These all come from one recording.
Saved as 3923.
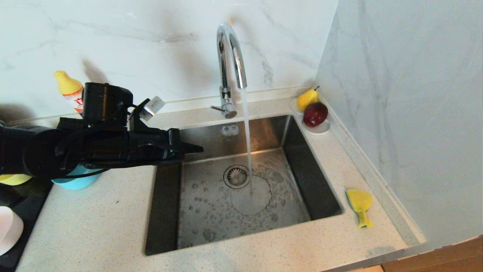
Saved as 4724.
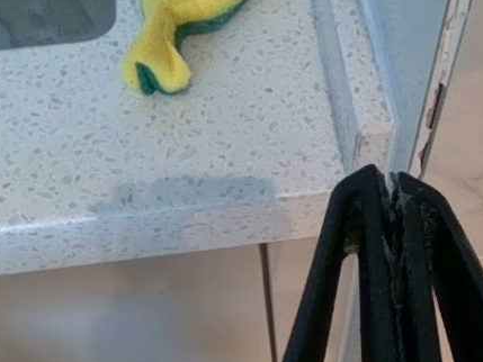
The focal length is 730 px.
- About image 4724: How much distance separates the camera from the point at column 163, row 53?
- Estimated at 0.327 m.
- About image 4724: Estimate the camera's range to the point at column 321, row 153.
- I'd estimate 0.316 m.
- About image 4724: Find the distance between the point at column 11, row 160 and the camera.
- About 0.330 m from the camera.
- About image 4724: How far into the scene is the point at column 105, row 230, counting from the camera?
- Looks like 0.312 m.
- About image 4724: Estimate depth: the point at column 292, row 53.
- Around 0.345 m.
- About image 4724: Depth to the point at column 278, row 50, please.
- About 0.347 m.
